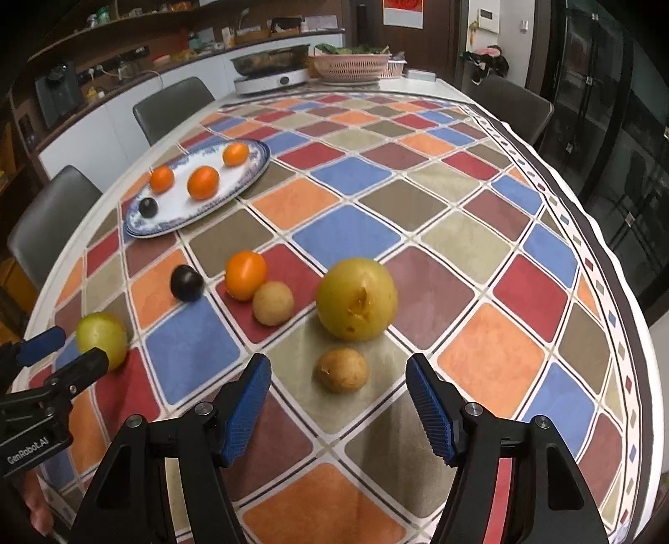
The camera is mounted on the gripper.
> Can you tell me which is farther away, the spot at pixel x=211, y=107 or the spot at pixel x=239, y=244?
spot at pixel x=211, y=107
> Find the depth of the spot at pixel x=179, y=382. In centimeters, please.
14.3
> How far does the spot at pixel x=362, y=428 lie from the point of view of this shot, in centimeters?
12.7
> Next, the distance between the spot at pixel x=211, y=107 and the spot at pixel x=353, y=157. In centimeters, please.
64.8
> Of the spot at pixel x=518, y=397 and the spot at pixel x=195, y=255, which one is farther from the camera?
spot at pixel x=195, y=255
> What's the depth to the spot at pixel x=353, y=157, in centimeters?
28.8
